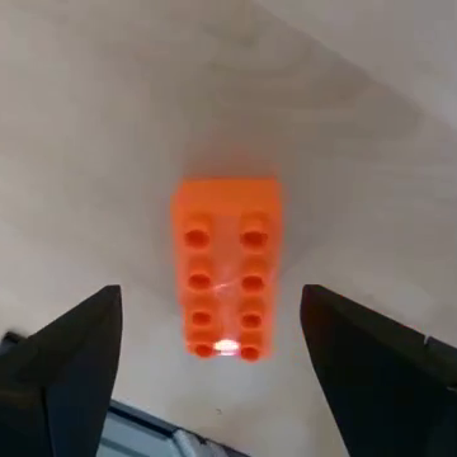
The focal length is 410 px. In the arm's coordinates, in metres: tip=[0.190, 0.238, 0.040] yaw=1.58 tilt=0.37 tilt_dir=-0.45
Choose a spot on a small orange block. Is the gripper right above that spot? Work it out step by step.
Small orange block: pixel (226, 274)
Going straight down, the gripper lands at: (220, 238)
Offset right in the image ≈ 0.004 m
Offset up in the image ≈ -0.014 m
Image right, in the arm's axes = (cos(yaw), sin(yaw)) = (cos(1.58), sin(1.58)) = (-0.009, 1.000)
Image up, in the arm's axes = (-sin(yaw), cos(yaw)) = (-1.000, -0.009)
Move = offset right · image right + offset up · image up = 0.004 · (-0.009, 1.000) + (-0.014) · (-1.000, -0.009) = (0.014, 0.004) m
New position = tip + move = (0.190, 0.238) + (0.014, 0.004) = (0.204, 0.242) m
Distance to move = √(0.014² + 0.004²) = 0.015 m
Lined up (within 0.02 m)? 0.015 < 0.02, so yes
